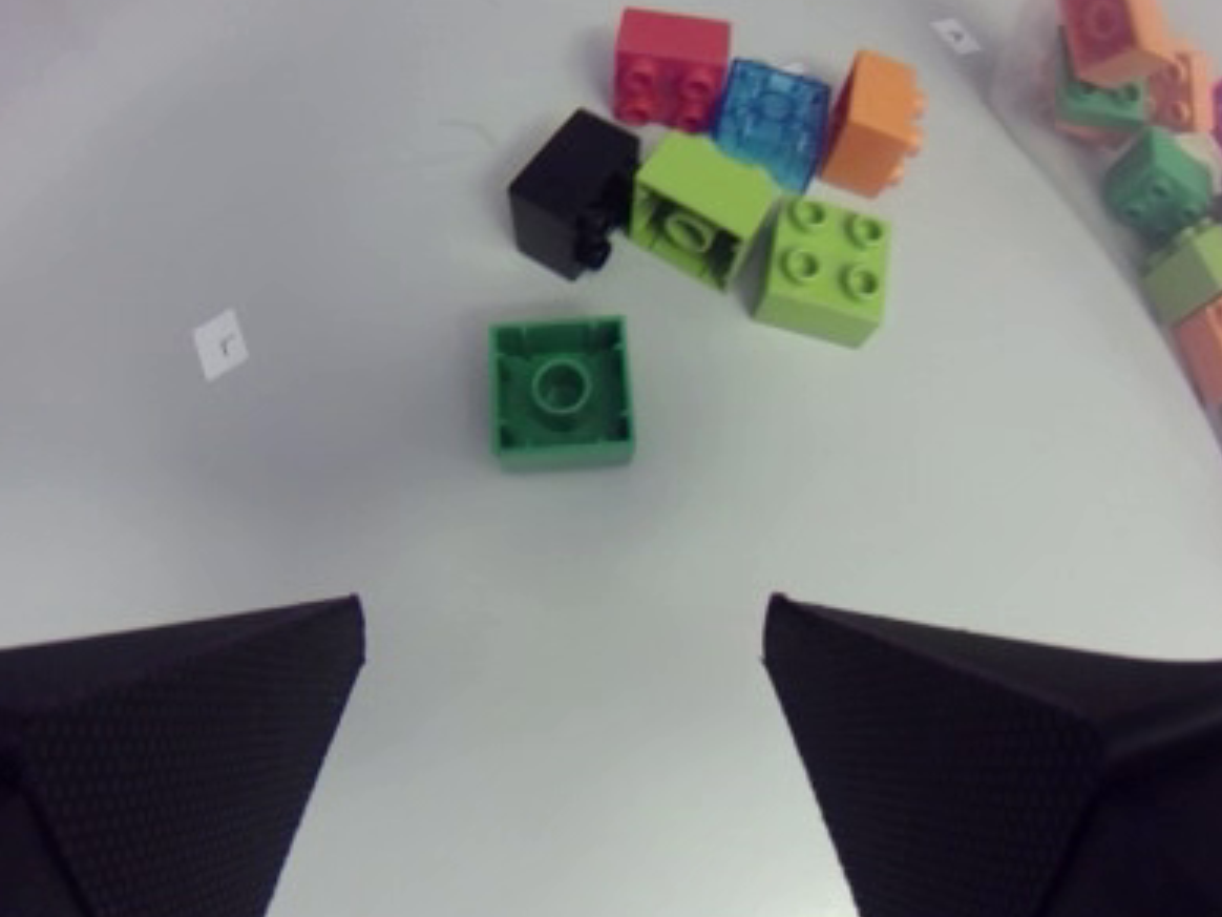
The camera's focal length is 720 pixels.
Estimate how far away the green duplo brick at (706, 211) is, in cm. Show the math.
True span ≈ 3.2 cm
Edge pixels: (637, 174), (754, 237)
Span in the image = √((754 - 637)² + (237 - 174)²) = 133 px
Depth = focal length × true span / span in the image = 720 × 3.2 / 133 = 17.3 cm
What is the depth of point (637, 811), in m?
0.157
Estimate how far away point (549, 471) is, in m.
0.177
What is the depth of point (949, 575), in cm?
16.9
